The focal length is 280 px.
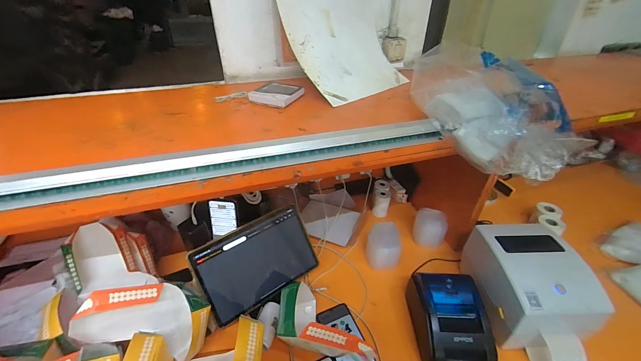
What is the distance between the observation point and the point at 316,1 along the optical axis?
689 millimetres

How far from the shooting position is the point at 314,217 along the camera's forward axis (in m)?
1.022

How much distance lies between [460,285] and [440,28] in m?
2.293

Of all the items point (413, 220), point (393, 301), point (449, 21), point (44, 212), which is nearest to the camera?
point (44, 212)

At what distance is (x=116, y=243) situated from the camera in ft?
1.991

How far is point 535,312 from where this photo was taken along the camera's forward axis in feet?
1.659

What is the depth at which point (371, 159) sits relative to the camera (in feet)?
1.543

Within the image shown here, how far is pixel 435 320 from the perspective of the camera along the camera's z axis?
53.9cm

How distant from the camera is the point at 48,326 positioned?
530 millimetres

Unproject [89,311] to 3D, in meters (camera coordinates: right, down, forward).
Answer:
(-0.392, 0.222, 0.479)

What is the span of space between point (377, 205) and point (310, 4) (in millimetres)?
590

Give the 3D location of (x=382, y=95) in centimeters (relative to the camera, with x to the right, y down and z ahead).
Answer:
(15.3, -20.8, 69.0)

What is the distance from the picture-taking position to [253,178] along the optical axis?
0.420 m

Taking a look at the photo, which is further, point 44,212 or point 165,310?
point 165,310

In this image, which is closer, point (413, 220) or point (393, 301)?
point (393, 301)

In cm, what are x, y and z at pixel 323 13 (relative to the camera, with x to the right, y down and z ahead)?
(0.8, -42.0, 70.8)

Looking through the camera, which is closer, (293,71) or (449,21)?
(293,71)

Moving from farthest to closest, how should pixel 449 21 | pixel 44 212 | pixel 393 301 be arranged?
pixel 449 21 > pixel 393 301 > pixel 44 212

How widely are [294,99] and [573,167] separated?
1360 millimetres

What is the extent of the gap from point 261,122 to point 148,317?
0.449 metres

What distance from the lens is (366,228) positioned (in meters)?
0.880

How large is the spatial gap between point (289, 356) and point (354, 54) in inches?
28.78

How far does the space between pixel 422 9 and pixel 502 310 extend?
791mm
